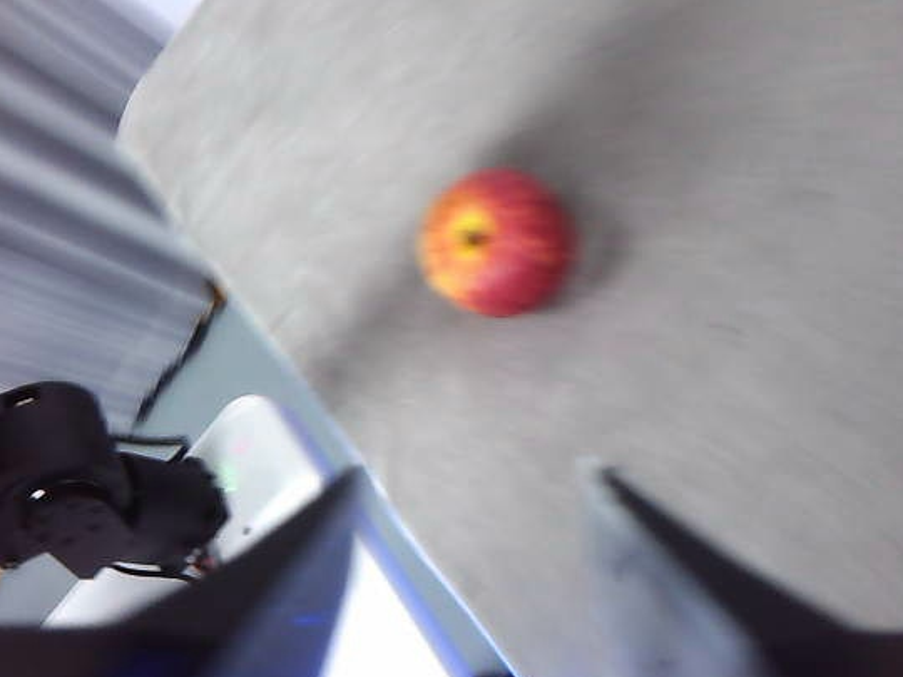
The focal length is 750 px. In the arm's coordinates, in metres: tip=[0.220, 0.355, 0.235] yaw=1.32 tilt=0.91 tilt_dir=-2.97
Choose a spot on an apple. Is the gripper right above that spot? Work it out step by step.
Apple: at (497, 241)
Where the gripper would land: (725, 602)
Gap right in the picture: about -0.072 m
Gap up in the picture: about 0.158 m
Picture right, in the arm's axes = (cos(yaw), sin(yaw)) = (cos(1.32), sin(1.32)) = (0.248, 0.969)
Picture up, in the arm's axes = (-sin(yaw), cos(yaw)) = (-0.969, 0.248)
Move = gap right * picture right + gap up * picture up = -0.072 * (0.248, 0.969) + 0.158 * (-0.969, 0.248) = (-0.171, -0.031) m
Goal = tip + move = (0.220, 0.355) + (-0.171, -0.031) = (0.049, 0.324) m
Length of the move = sqrt((-0.171)^2 + (-0.031)^2) = 0.174 m
Lined up (within 0.02 m)? 0.174 >= 0.02, so no
